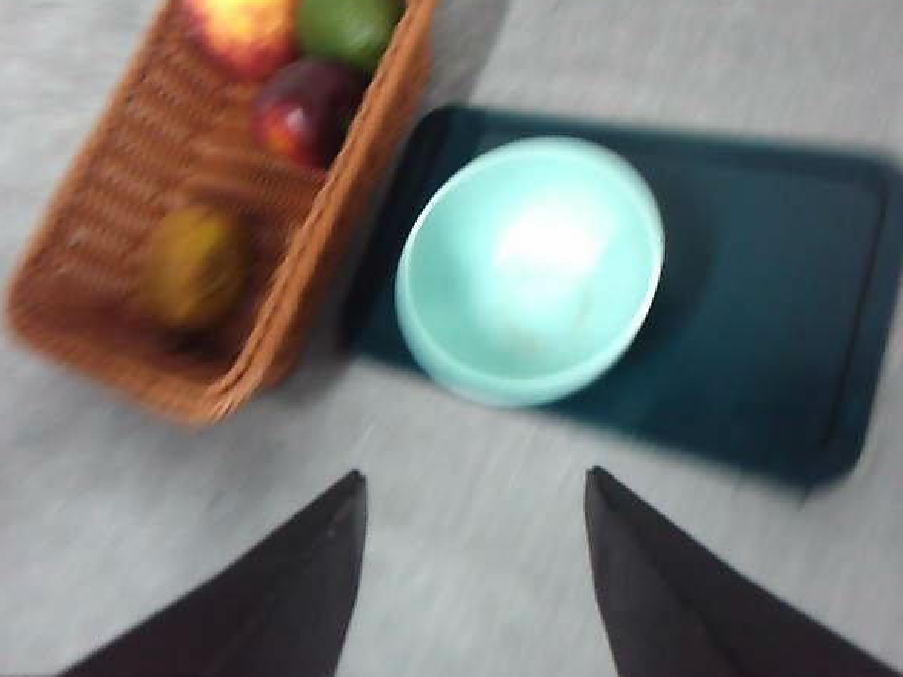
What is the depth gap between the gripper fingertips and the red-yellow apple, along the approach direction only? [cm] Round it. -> 35
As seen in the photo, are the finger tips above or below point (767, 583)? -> above
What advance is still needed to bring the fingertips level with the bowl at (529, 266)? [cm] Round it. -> 25
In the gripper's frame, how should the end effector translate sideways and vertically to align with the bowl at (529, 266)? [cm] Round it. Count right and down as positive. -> [+3, +3]
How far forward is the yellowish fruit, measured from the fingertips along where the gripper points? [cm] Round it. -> 26
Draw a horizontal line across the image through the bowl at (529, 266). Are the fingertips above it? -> no
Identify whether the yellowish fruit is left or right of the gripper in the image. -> left
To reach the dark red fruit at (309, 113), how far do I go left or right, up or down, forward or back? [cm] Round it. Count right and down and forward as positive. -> [-9, -4, +29]
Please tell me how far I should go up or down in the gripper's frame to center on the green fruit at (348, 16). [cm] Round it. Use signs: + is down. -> -9
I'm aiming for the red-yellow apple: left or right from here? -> left
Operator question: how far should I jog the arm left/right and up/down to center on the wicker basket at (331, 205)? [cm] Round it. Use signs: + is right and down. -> [-7, +0]
